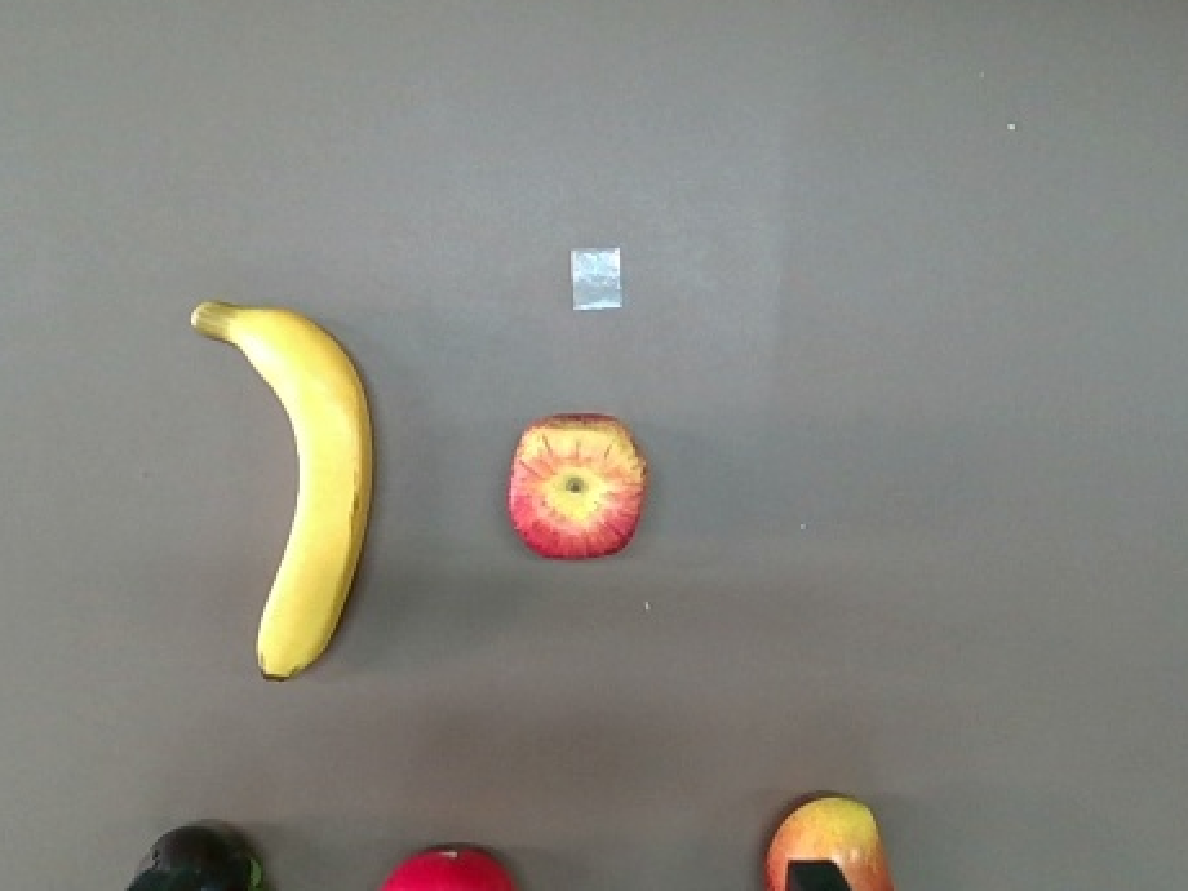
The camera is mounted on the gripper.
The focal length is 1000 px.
Can you estimate how wide the apple near (579, 466) actually is? 6.0 cm.
